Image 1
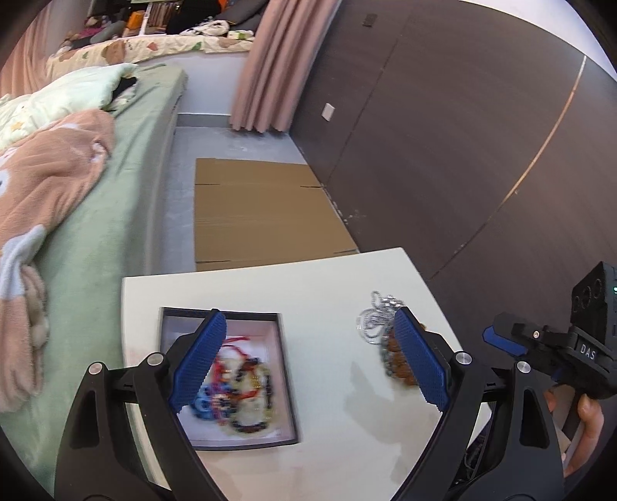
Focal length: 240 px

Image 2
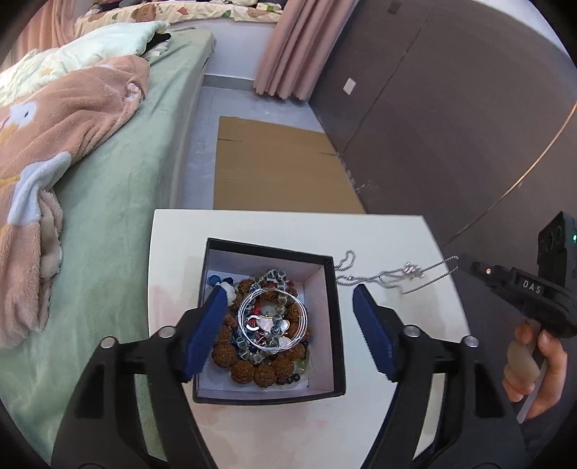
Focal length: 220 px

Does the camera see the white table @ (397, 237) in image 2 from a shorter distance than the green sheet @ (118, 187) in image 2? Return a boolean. false
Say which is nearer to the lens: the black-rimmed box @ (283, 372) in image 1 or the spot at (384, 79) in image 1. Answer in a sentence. Between the black-rimmed box @ (283, 372) in image 1 and the spot at (384, 79) in image 1, the lens is nearest to the black-rimmed box @ (283, 372) in image 1.
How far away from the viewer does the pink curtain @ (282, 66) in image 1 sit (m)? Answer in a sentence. The estimated depth of the pink curtain @ (282, 66) in image 1 from the camera is 1.117 metres.
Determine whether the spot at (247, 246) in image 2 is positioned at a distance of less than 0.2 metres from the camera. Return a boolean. true
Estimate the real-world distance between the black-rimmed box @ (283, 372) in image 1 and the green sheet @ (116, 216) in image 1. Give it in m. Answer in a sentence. Taking depth into account, the black-rimmed box @ (283, 372) in image 1 and the green sheet @ (116, 216) in image 1 are 0.325 metres apart.
